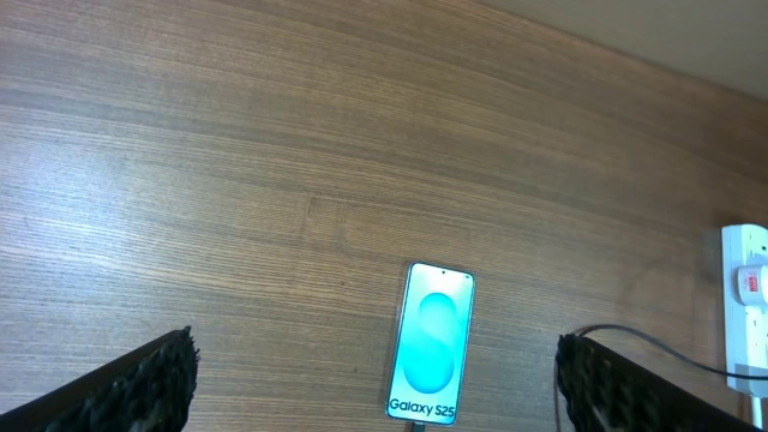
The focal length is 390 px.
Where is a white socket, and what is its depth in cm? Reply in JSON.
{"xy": [750, 286], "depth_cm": 45.2}
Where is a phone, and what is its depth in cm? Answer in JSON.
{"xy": [436, 316], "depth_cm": 38.0}
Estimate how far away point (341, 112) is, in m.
0.402
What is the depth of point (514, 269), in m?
0.421
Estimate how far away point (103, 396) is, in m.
0.066
